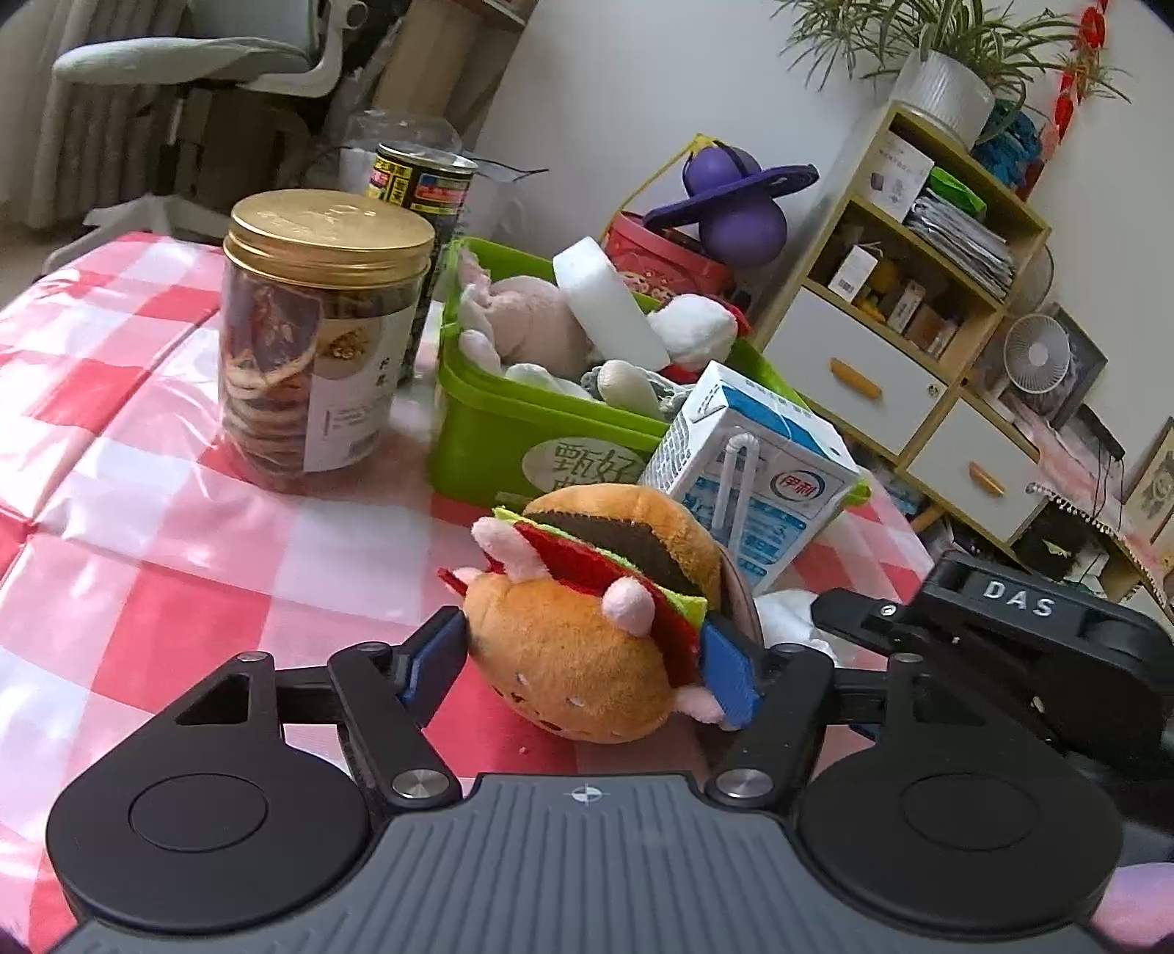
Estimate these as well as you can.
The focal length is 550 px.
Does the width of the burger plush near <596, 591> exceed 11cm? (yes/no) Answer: No
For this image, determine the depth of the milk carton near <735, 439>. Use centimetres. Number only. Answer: 17.9
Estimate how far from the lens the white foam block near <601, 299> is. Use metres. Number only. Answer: 0.273
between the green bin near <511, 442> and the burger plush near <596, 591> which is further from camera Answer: green bin
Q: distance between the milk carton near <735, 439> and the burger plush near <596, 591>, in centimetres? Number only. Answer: 7.7
